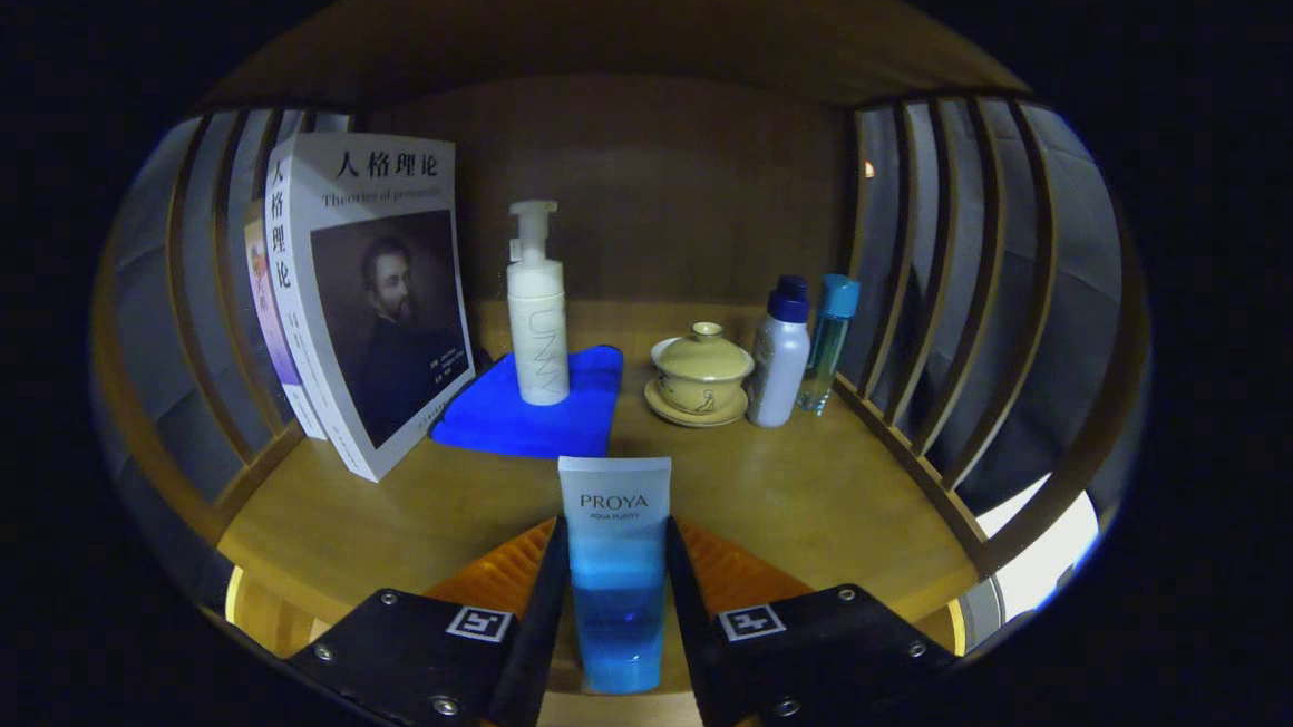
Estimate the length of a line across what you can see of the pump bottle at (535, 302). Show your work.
Actual size ~ 4.2 cm
Edge pixels: (509, 304), (565, 301)
Size in pixels = sqrt((565 - 509)**2 + (304 - 301)**2) = 56 px
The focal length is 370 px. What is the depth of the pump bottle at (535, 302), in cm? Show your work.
Distance from the camera = focal length * actual size / size in pixels = 370 * 4.2 / 56 = 27.8 cm
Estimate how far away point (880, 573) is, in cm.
13.8
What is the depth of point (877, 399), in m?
0.281
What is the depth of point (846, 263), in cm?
31.8
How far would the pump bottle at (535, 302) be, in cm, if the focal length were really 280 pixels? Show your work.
Distance from the camera = focal length * actual size / size in pixels = 280 * 4.2 / 56 = 21.0 cm
